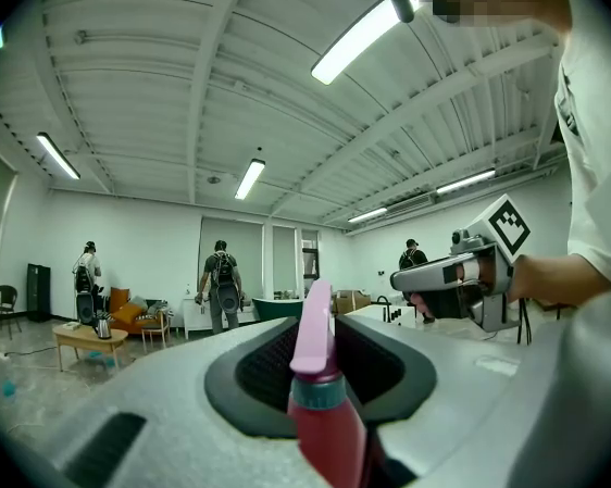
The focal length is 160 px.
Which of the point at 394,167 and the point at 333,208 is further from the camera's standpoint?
the point at 333,208

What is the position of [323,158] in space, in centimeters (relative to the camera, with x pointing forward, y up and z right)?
(244.3, 138.8, 28.3)

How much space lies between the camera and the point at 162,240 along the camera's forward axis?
115.99 inches

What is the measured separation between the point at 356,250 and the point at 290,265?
2524 mm

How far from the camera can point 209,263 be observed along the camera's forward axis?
2424 millimetres

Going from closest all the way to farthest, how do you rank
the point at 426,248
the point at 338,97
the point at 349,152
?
1. the point at 338,97
2. the point at 349,152
3. the point at 426,248

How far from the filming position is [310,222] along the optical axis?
5.041 metres

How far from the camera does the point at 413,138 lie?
6.158 ft

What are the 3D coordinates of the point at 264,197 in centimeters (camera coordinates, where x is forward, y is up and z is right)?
(371.1, 109.6, -96.1)

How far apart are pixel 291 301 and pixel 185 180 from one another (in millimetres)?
3476

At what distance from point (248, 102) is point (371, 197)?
332.1 centimetres

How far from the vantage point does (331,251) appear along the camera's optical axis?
5.484m

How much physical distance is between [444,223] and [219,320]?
5.537 m

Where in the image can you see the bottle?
[328,432]

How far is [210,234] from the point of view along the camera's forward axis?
3.707m

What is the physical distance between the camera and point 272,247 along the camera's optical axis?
4500mm

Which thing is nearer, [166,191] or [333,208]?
[166,191]

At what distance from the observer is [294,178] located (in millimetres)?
3017
